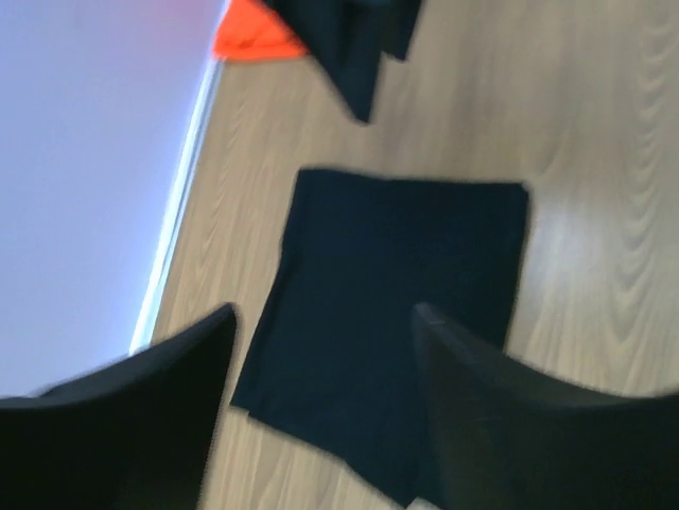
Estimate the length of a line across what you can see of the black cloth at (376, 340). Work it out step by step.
True size ≈ 26.6 cm
Endpoints: (342, 458), (424, 180)
Size in the image = √((424 - 342)² + (458 - 180)²) = 290 px
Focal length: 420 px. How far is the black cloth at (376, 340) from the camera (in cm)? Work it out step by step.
Depth = focal length · true size / size in the image = 420 · 26.6 / 290 = 38.5 cm
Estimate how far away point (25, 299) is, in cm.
46.3
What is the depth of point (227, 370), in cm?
11.5
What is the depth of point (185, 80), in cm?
58.9
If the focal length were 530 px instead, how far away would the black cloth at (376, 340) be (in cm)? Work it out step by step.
Depth = focal length · true size / size in the image = 530 · 26.6 / 290 = 48.6 cm
